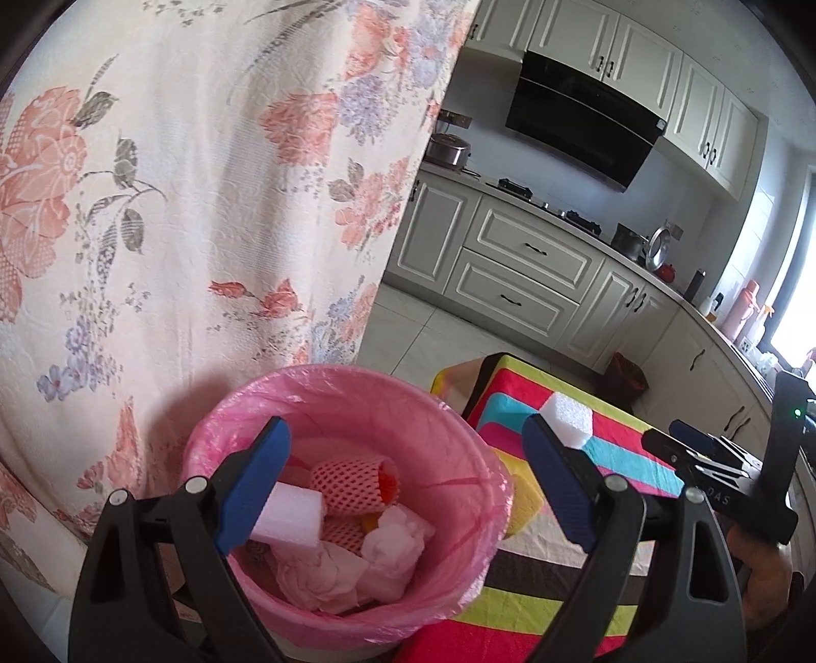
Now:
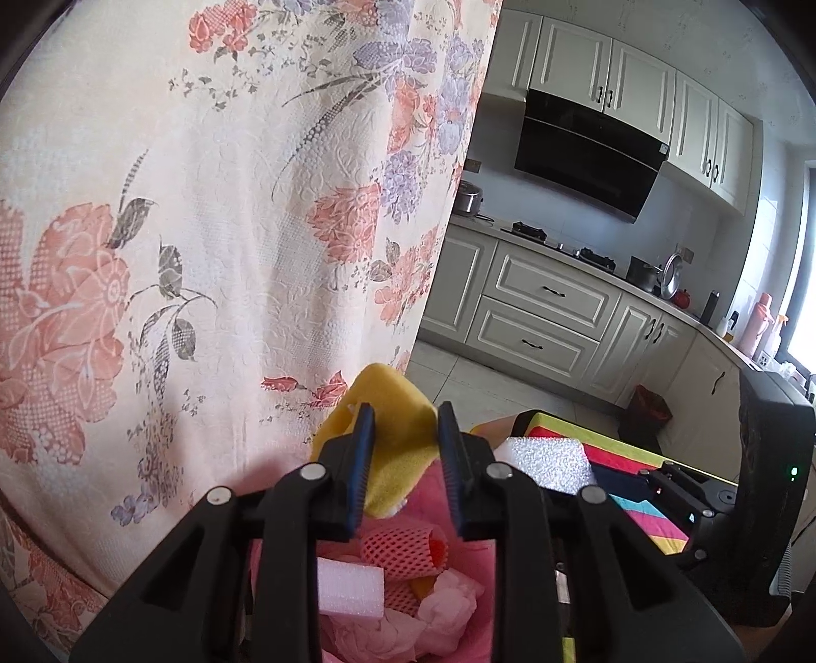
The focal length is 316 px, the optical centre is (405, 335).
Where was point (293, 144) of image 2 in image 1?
[252, 55]
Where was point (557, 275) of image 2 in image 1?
[540, 233]
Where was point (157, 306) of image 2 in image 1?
[109, 191]
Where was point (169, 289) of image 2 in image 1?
[122, 179]
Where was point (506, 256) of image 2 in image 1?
[489, 210]
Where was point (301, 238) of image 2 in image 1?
[253, 140]
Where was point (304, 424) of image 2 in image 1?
[253, 337]
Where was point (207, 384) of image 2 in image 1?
[153, 280]
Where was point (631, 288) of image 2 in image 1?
[615, 255]
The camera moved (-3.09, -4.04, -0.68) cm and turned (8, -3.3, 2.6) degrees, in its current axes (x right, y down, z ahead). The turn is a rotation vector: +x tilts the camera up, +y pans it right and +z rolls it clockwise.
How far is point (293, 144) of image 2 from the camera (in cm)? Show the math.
In image 1: (252, 55)
Lens distortion: too large to triangulate
Depth by eye ≈ 16.2 cm
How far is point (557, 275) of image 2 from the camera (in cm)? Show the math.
In image 1: (540, 233)
Lens distortion: too large to triangulate
Depth by eye ≈ 150.6 cm
